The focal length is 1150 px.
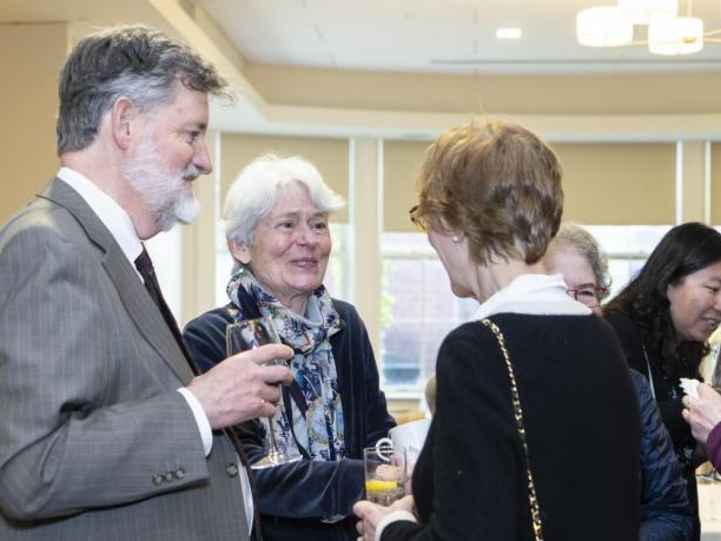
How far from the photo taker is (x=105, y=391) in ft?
5.73

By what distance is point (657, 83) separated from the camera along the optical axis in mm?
11407

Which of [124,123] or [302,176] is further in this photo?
[302,176]

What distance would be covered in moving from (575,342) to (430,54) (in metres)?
9.05

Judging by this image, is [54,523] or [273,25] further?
[273,25]

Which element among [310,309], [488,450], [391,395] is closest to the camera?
[488,450]

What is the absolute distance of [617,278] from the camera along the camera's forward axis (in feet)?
41.6

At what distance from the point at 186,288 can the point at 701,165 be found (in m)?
5.47

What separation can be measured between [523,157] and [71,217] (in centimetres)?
73

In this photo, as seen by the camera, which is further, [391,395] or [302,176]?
[391,395]

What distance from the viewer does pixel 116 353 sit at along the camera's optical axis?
1764 mm

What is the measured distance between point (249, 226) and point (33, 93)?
5.16 metres

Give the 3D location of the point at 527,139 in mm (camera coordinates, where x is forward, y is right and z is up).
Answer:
(1746, 254, 199)

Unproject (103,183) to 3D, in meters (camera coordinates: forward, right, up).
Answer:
(1.94, -0.43, 0.15)

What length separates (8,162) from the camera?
751cm

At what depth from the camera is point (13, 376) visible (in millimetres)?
1652

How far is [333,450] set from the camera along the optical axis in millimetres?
2624

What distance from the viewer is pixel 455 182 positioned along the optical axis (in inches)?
68.9

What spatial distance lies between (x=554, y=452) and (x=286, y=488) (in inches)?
37.3

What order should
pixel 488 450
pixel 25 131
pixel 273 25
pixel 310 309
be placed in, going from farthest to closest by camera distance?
pixel 273 25
pixel 25 131
pixel 310 309
pixel 488 450

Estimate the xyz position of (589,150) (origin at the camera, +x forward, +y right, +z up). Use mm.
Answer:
(12125, 2426, 1272)

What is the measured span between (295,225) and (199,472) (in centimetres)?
112

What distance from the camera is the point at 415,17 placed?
9042mm
